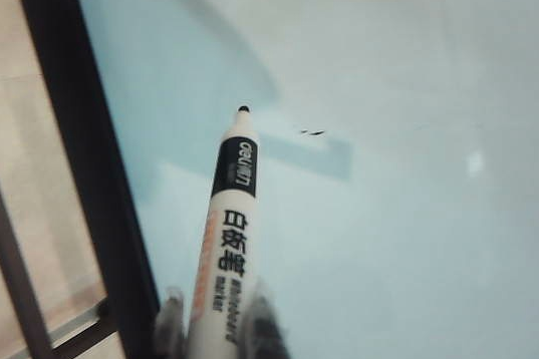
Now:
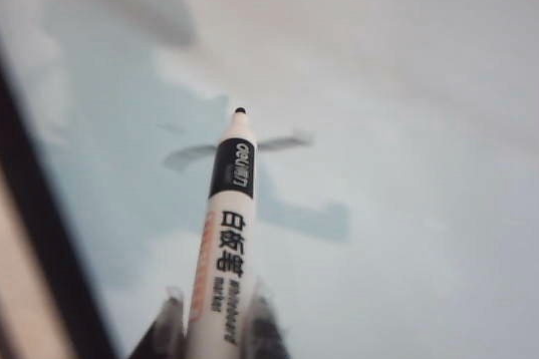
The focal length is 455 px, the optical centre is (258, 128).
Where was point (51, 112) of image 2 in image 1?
[137, 83]
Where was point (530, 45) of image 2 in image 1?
out of view
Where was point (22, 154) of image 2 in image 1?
[95, 123]
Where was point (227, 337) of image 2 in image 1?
on the gripper
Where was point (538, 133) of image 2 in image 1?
out of view
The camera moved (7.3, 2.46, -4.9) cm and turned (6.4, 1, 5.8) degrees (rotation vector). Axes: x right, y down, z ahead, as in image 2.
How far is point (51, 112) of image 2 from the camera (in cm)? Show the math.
Same point in image 1: (137, 83)
Lens distortion: small
Without the rotation = (137, 83) rotated by (-6.4, -1, -5.8) degrees = (128, 147)
Shift in x = 128 - 51 = 77 px
Pixels from centre = 128 - 258 = -130 px
Depth = (focal length * move right - pixels from centre * move ahead) / shift = (455 * 7.3 - (-130) * (-4.9)) / 77 = (3321.5 - 637) / 77 = 2684.5 / 77 = 34.9 cm
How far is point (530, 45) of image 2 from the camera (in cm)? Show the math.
Same point in image 1: out of view, so can't triangulate
Depth ≈ 46.7 cm
